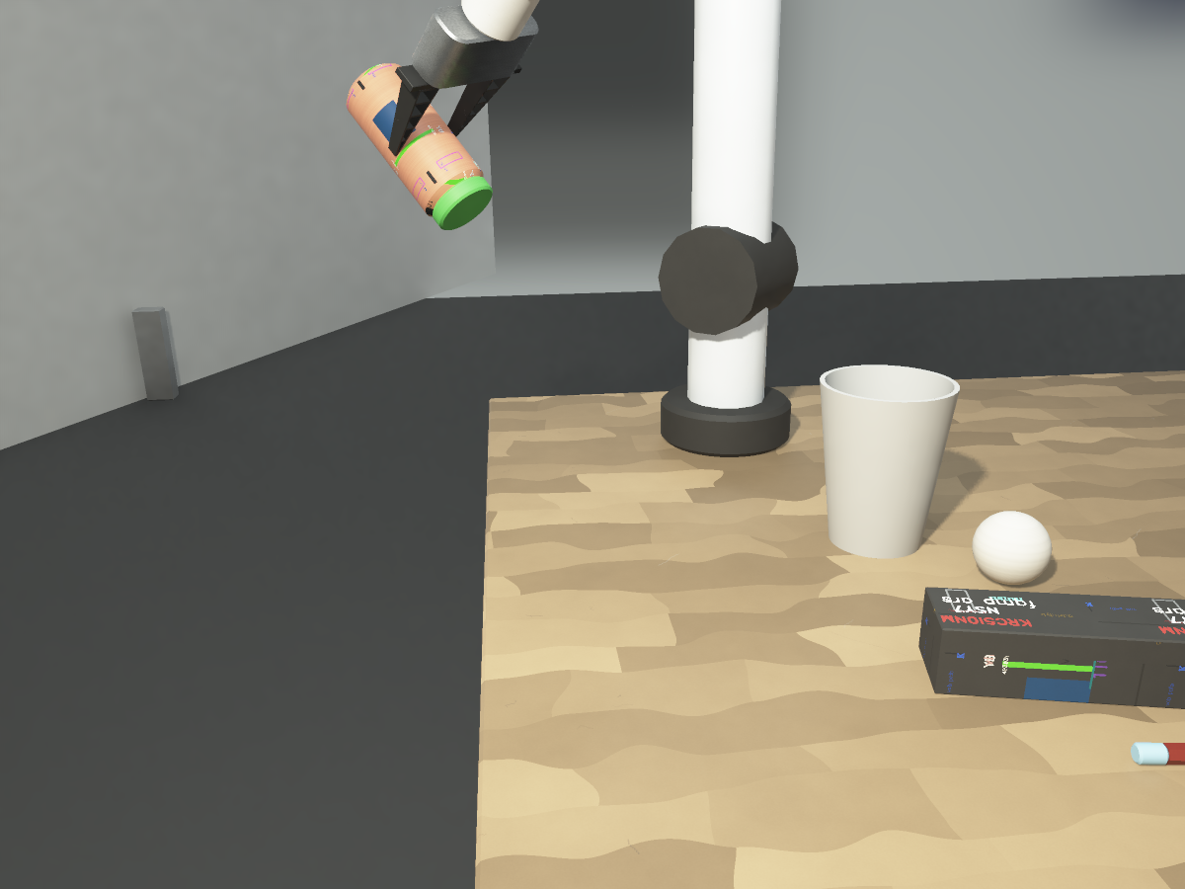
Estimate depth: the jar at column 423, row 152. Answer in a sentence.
The jar at column 423, row 152 has a depth from the camera of 86 centimetres.
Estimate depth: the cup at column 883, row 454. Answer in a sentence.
The cup at column 883, row 454 has a depth from the camera of 57 centimetres.
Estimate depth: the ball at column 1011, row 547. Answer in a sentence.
The ball at column 1011, row 547 has a depth from the camera of 54 centimetres.
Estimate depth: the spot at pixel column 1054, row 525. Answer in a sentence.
The spot at pixel column 1054, row 525 has a depth from the camera of 64 centimetres.
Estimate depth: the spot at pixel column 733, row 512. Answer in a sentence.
The spot at pixel column 733, row 512 has a depth from the camera of 67 centimetres.
